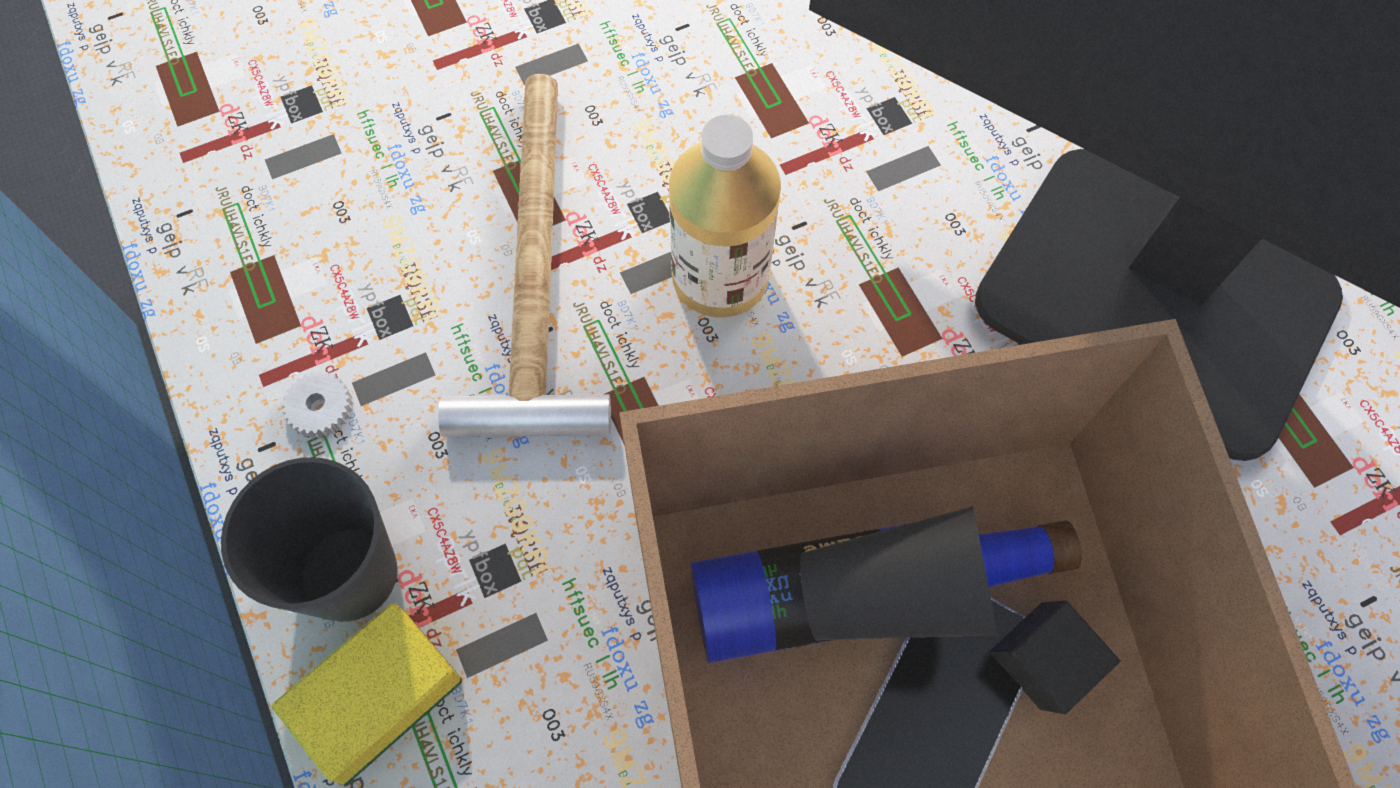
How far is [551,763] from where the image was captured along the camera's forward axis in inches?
26.72

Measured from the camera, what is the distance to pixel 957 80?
731 mm

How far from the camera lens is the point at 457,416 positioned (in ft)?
2.418

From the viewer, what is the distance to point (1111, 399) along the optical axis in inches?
26.89

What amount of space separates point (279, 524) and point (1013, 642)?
44.1 centimetres

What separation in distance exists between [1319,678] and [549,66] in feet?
2.231

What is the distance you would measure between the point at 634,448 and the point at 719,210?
179mm

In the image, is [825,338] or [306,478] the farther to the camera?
[825,338]

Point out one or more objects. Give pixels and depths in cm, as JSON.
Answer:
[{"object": "monitor", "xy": [1204, 131], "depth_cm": 65.0}, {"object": "cup", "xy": [309, 541], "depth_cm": 71.6}]

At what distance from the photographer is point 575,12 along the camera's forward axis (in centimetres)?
89.8

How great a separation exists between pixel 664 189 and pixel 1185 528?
425 mm

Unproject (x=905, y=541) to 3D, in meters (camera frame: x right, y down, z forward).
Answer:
(0.108, 0.078, 0.600)

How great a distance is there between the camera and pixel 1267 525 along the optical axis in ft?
2.425

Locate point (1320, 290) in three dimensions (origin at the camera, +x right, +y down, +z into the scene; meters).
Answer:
(0.434, -0.072, 0.795)

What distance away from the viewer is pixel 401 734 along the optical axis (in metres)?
0.679

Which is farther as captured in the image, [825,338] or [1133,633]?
[825,338]

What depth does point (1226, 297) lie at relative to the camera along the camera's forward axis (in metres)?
0.793

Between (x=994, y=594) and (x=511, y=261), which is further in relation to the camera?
(x=511, y=261)
